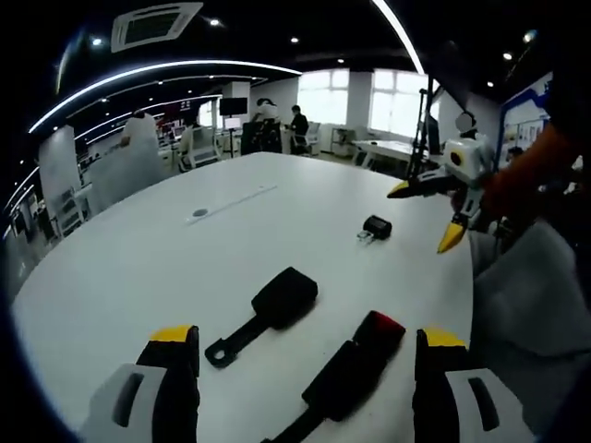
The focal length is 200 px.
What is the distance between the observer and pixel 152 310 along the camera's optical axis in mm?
198

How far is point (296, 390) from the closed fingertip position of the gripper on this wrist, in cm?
9.6

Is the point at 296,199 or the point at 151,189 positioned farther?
the point at 151,189

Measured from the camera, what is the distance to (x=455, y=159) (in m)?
0.22

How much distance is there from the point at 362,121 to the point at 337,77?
1368mm

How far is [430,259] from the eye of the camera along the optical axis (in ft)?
1.00

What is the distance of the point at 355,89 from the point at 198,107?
4.74 meters

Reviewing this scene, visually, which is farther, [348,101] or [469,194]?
[348,101]

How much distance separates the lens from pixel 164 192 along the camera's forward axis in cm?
55.0

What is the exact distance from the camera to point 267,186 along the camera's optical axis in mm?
563

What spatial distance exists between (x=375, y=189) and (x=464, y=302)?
1.482 feet

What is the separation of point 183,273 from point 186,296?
50mm

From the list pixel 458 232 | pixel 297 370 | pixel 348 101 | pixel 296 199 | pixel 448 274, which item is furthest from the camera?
pixel 348 101

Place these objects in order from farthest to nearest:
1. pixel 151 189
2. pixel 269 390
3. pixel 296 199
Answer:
pixel 151 189 → pixel 296 199 → pixel 269 390

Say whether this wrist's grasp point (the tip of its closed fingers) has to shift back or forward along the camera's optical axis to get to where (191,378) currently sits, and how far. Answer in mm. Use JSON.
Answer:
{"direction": "back", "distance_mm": 62}

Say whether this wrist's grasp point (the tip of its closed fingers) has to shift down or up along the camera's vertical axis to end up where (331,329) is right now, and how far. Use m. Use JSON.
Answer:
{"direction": "down", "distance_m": 0.051}

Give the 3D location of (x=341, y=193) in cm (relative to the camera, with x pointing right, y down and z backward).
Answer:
(10.8, -11.8, -54.2)

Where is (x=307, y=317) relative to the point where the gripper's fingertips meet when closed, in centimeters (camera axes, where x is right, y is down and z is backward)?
(0.2, 4.0, -10.3)

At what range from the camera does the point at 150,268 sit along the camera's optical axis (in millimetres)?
263

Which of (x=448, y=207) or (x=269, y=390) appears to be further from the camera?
(x=448, y=207)

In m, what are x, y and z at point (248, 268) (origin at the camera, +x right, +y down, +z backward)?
(-0.082, 0.050, -0.284)

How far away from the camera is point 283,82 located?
4367mm

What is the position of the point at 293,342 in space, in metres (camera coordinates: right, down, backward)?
(-0.011, 0.118, -0.190)

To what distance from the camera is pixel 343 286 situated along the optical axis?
0.26m

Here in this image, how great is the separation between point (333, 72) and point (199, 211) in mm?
5149

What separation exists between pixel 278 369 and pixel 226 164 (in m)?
0.86

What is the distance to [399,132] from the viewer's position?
350.7cm
